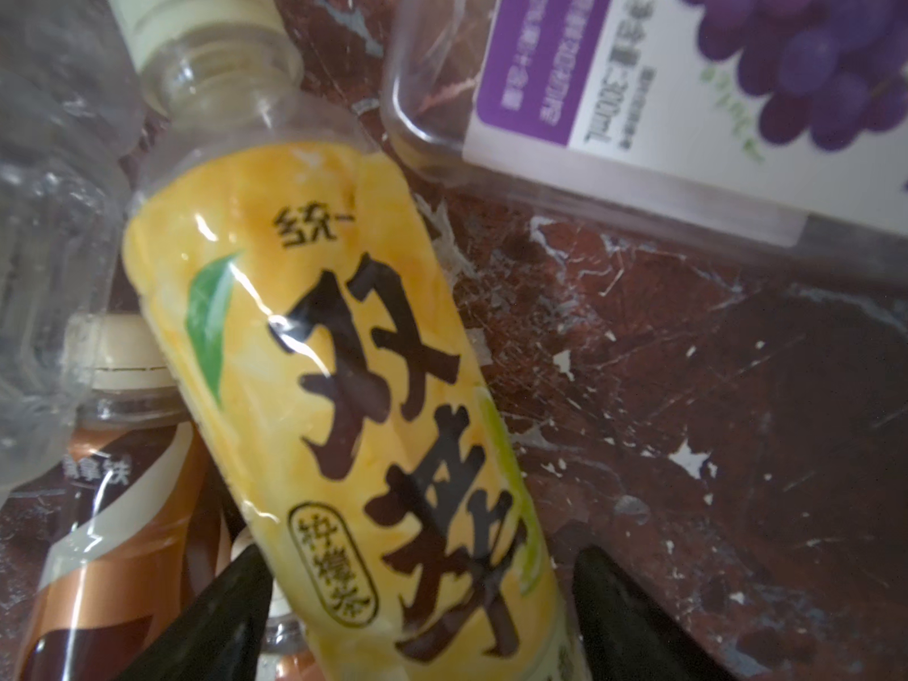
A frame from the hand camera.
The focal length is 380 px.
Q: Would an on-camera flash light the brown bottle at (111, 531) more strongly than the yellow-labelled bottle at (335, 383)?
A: no
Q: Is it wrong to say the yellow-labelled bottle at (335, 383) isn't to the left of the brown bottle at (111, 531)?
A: no
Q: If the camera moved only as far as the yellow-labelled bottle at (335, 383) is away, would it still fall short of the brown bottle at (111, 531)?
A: yes
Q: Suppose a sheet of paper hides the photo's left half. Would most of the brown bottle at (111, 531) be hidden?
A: yes
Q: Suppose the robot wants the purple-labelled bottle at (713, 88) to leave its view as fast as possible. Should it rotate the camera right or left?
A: left
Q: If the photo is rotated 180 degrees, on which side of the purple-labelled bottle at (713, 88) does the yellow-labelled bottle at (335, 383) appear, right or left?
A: right
